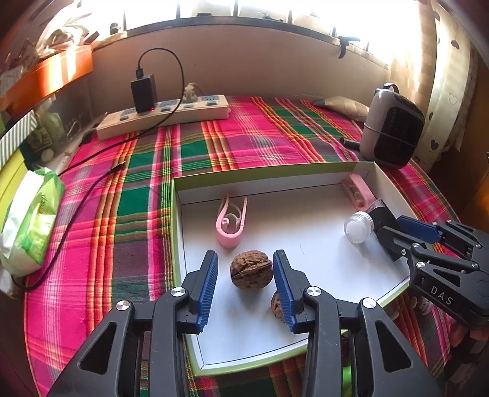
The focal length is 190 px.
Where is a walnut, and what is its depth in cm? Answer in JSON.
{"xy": [252, 272], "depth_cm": 11.8}
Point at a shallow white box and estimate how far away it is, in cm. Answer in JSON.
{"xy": [299, 205], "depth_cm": 18.7}
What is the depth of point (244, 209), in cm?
15.6
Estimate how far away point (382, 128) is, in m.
0.211
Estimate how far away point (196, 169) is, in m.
0.215
